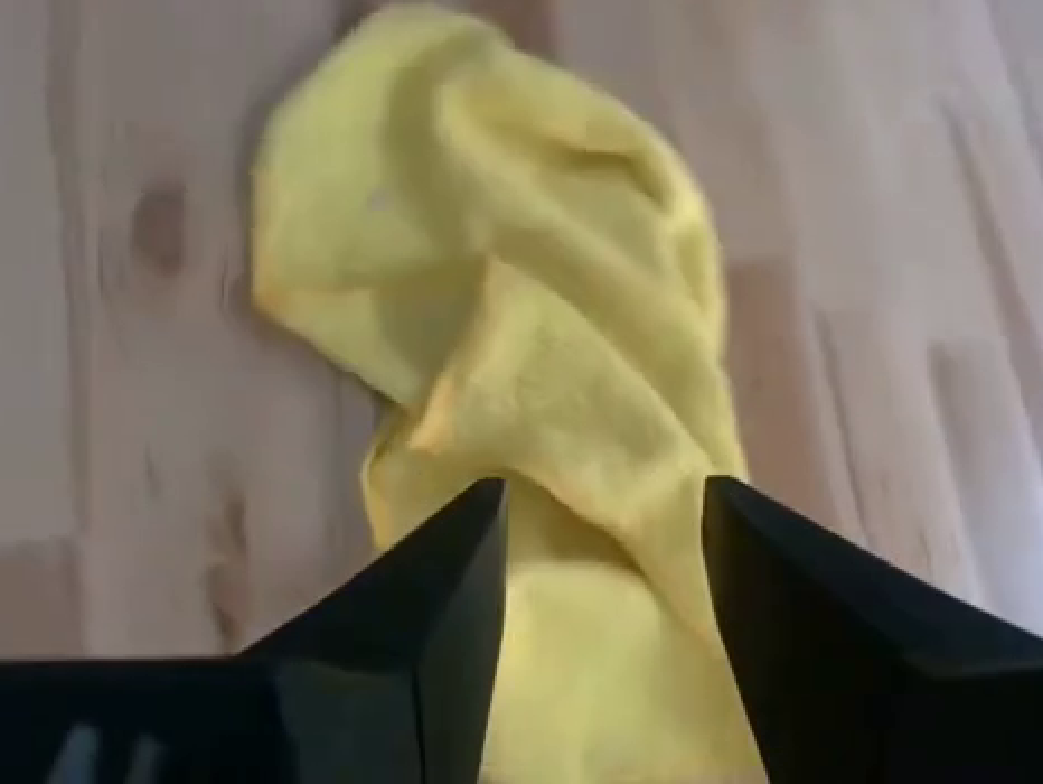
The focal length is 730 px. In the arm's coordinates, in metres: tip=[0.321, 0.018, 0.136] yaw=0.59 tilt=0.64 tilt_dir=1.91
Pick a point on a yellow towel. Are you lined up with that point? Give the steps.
Yellow towel: pixel (484, 243)
Going straight down, the gripper lands at: (493, 544)
Gap right in the picture ≈ -0.005 m
Gap up in the picture ≈ 0.109 m
Picture right, in the arm's axes = (cos(yaw), sin(yaw)) = (cos(0.59), sin(0.59)) = (0.831, 0.556)
Picture up, in the arm's axes = (-sin(yaw), cos(yaw)) = (-0.556, 0.831)
Move = gap right × picture right + gap up × picture up = -0.005 × (0.831, 0.556) + 0.109 × (-0.556, 0.831) = (-0.065, 0.088) m
Goal = tip + move = (0.321, 0.018) + (-0.065, 0.088) = (0.256, 0.106) m
Length of the move = √((-0.065)² + 0.088²) = 0.109 m
Lined up (within 0.02 m)? 0.109 ≥ 0.02, so no
